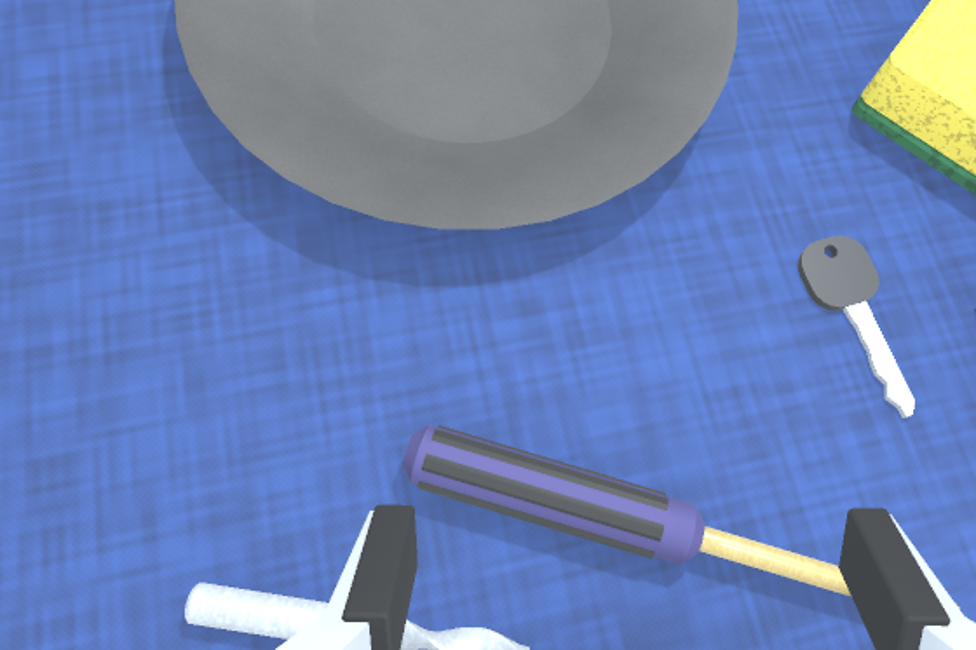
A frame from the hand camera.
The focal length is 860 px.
Input: To point my fingers straight at the drill bit seen at <298, 612>, up or down in my image?
Output: down
Input: How far must the end effector travel sideways and vertically to aim directly at the key seen at <851, 295> in millimetres? Just the number. Positive means right and down.
Output: +70, +0
Input: What move in the plane perpendicular to the gripper's axis makes the tool tip face the plate seen at <457, 23> head-on in millimetres? Just the number. Count right and down as positive.
Output: -41, -68
Input: How far is the screwdriver seen at <588, 504> from my fingertips in millimetres? Just the number.
Output: 53
Input: In order to align with the drill bit seen at <298, 612>, should the arm translate left or right?
Output: left
